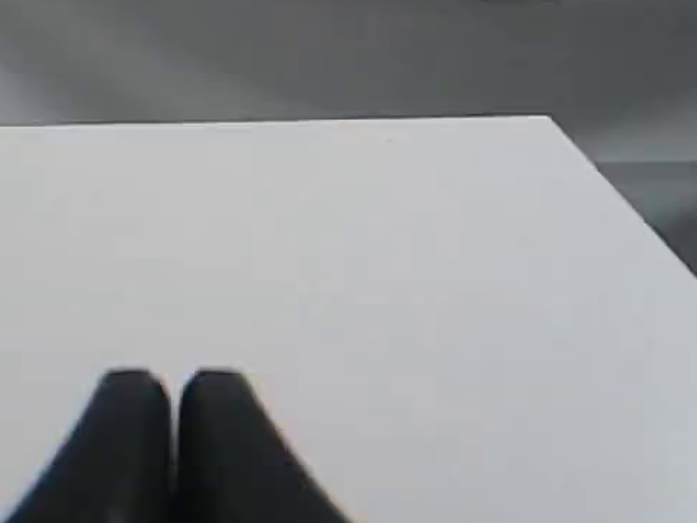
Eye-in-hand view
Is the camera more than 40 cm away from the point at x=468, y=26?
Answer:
yes
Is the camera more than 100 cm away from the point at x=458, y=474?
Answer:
no
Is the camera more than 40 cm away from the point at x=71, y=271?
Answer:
yes
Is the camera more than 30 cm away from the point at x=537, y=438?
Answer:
yes
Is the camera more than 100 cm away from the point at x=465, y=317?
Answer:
no
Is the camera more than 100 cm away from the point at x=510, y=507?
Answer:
no
